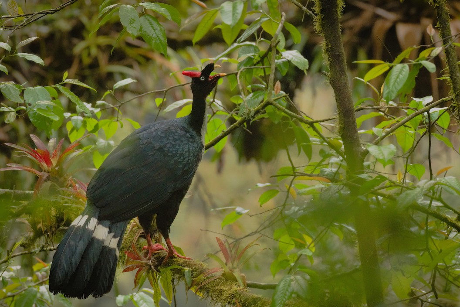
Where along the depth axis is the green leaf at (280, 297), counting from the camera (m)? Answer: about 1.56 metres
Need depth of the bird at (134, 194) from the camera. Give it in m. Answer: about 2.06 metres
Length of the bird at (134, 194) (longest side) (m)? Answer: about 0.87 metres
